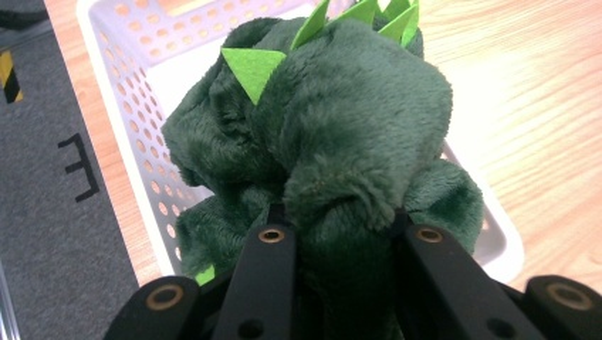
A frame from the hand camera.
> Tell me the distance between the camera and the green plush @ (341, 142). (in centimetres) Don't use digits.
Eight centimetres.
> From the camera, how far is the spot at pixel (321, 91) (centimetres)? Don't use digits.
Nine centimetres.
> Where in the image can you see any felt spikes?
(254, 67)
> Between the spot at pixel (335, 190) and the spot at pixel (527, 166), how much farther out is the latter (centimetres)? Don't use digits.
Sixteen centimetres.
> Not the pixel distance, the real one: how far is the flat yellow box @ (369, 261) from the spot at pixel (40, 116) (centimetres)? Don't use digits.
Not in the image.
